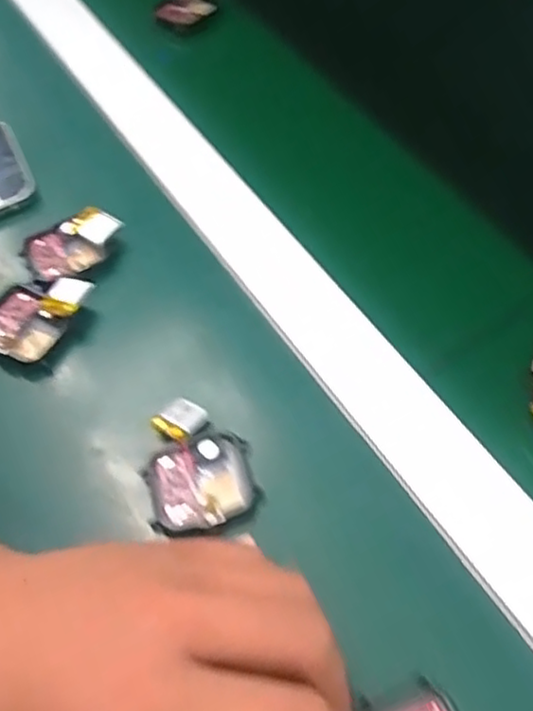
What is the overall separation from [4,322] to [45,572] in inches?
5.52

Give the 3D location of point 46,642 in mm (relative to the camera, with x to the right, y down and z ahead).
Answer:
(-71, 90, 228)

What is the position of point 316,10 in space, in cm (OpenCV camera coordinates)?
(10.7, -73.7, 136.7)

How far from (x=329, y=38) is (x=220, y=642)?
1.403 metres

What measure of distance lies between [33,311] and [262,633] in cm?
20.2

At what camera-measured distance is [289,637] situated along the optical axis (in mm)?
227

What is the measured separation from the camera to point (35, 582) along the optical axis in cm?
24.7

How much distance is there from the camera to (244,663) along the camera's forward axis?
0.218 meters

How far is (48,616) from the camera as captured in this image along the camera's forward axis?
0.772 feet

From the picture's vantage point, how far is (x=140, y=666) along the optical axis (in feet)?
0.694

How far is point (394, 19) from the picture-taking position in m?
1.302

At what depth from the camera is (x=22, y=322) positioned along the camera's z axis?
34.4 cm

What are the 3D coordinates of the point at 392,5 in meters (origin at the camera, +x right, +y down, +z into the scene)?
(0.254, -0.707, 1.293)

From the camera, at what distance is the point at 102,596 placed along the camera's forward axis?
0.236 metres

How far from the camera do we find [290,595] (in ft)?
0.792
